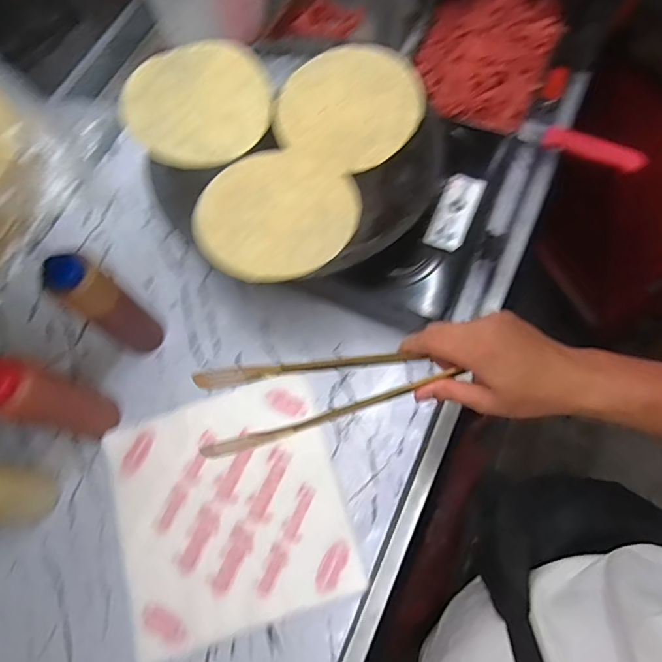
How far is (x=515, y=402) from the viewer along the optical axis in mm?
374

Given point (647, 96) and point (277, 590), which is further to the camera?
point (647, 96)

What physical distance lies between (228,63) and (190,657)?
0.68m

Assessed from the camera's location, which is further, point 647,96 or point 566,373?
point 647,96

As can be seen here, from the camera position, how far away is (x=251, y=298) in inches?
24.84

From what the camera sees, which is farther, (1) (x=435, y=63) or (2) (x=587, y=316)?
(2) (x=587, y=316)

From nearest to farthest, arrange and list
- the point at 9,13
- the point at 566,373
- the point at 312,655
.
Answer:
the point at 566,373, the point at 312,655, the point at 9,13

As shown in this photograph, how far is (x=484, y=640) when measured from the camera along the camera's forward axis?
0.39 metres

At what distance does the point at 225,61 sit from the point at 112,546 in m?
0.59

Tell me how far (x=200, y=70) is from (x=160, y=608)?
0.62 metres

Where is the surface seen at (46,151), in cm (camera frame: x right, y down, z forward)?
(-22.1, -13.9, 36.7)

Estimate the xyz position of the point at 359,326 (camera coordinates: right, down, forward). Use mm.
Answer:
(36, -5, 597)

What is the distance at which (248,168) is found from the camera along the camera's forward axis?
1.781ft

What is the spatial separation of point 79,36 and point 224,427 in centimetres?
78.9

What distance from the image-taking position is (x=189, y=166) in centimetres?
55.5

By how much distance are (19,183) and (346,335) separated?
372 millimetres

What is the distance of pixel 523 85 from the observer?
60.6 cm

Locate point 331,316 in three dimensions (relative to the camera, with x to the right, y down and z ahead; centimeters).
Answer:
(0.1, -1.8, 60.6)

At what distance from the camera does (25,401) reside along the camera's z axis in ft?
1.43

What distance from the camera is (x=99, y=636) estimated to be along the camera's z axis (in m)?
0.51

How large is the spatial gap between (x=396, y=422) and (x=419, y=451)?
42mm

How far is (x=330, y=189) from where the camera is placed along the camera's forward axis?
53.4 cm

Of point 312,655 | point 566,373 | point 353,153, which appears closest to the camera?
point 566,373
